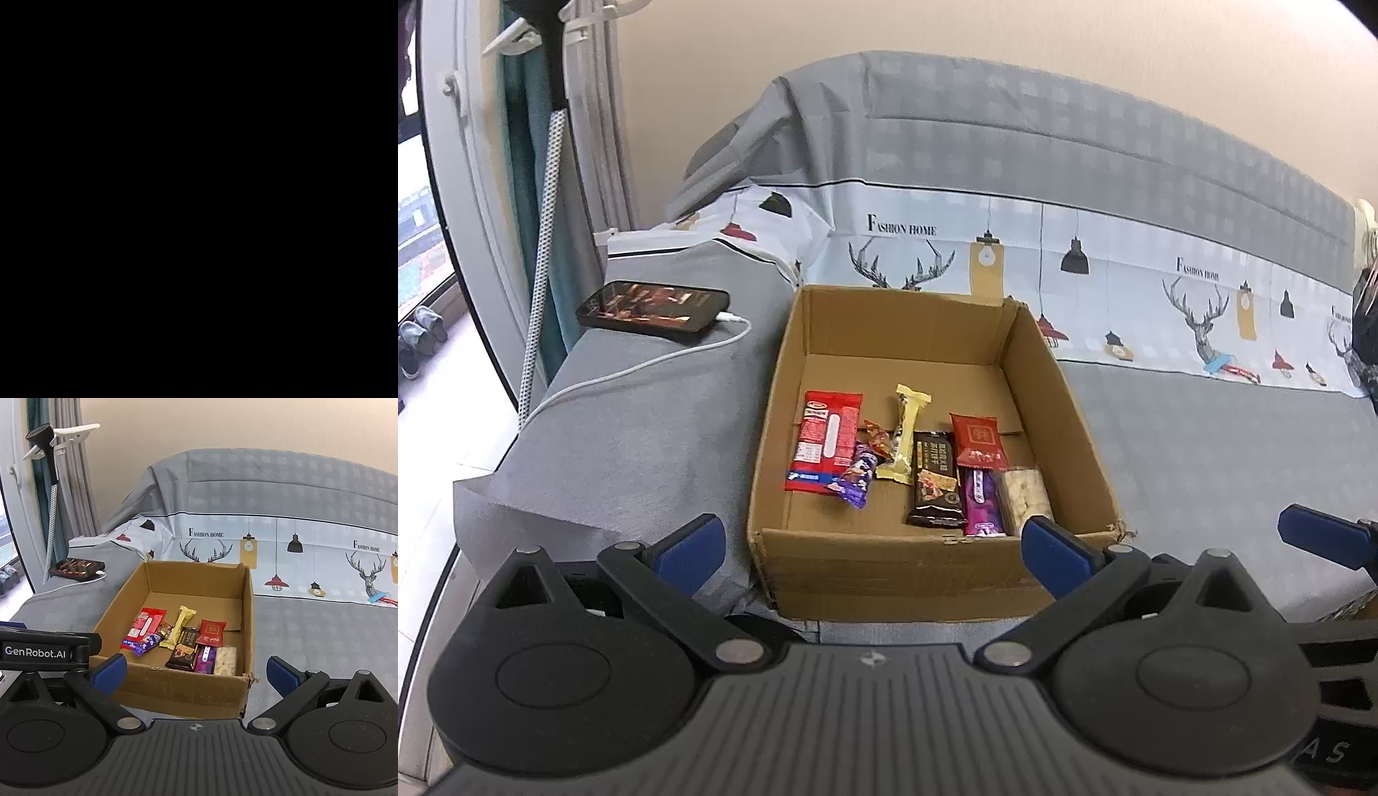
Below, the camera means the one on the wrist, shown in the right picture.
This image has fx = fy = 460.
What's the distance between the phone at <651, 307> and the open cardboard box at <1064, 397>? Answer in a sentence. Measured in 3D, the distance from the phone at <651, 307> to the open cardboard box at <1064, 397> is 415 millimetres.
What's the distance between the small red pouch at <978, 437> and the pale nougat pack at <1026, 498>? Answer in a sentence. Measured in 3D, the distance from the small red pouch at <978, 437> to the pale nougat pack at <1026, 498> is 84 millimetres.
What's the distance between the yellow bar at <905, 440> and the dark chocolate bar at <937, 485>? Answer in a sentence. Measured in 3D, the distance from the yellow bar at <905, 440> to the dark chocolate bar at <937, 485> is 60 millimetres.
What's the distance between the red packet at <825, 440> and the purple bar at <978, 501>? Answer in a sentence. Measured in 3D, the distance from the red packet at <825, 440> to the purple bar at <978, 501> is 167 millimetres.
